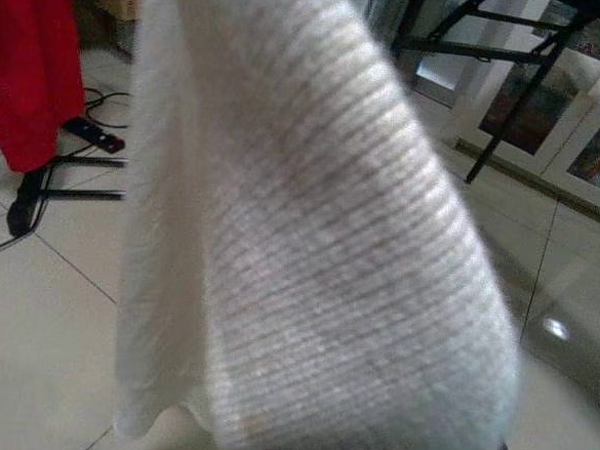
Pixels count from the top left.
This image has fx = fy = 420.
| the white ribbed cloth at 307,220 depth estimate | 2.9 in. |
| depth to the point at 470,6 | 33.3 in. |
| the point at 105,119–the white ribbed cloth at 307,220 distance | 50.1 in. |
